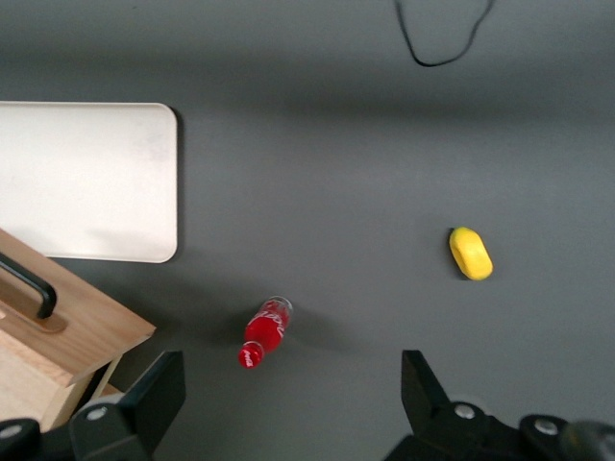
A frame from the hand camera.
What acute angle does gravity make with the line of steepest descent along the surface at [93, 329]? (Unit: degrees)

Roughly 3 deg

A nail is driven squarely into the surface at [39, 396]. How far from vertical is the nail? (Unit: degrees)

Roughly 16 deg

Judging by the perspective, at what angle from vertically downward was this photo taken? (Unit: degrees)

Roughly 8 deg

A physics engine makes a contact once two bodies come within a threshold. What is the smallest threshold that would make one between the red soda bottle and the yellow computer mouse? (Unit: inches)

Roughly 10.7 inches

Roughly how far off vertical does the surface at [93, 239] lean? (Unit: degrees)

Roughly 90 deg

